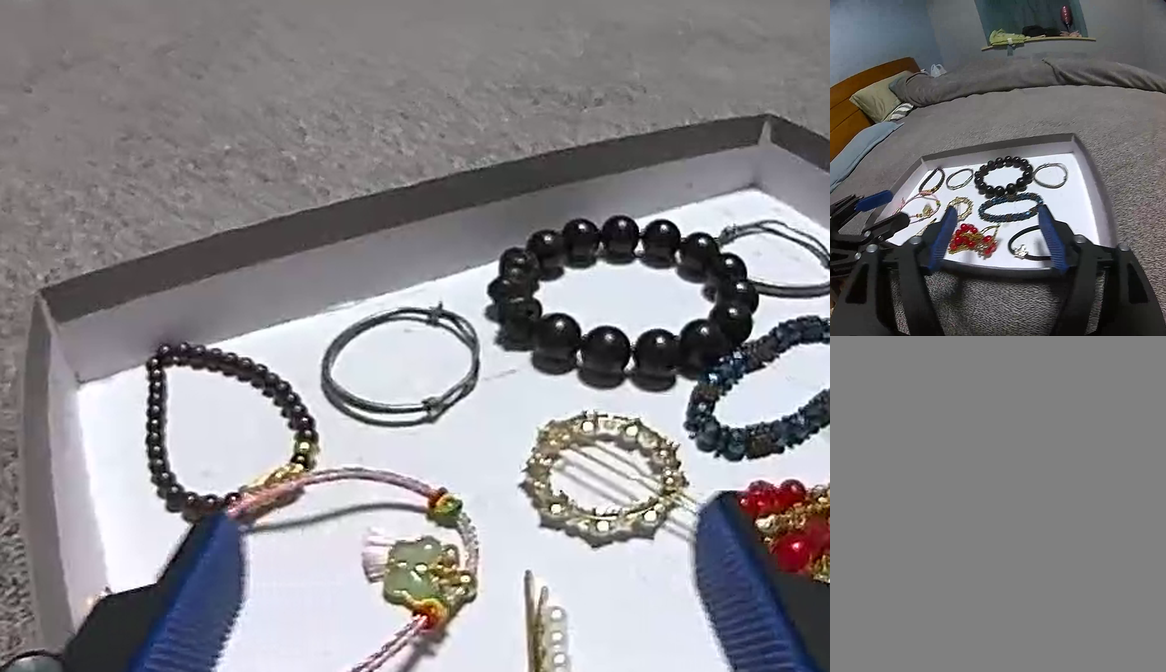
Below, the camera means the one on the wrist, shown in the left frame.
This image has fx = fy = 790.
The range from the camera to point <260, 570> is 174 millimeters.
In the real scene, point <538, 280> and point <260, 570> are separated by 137 millimeters, point to point.
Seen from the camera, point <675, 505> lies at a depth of 185 millimeters.
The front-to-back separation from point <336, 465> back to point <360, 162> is 141 millimeters.
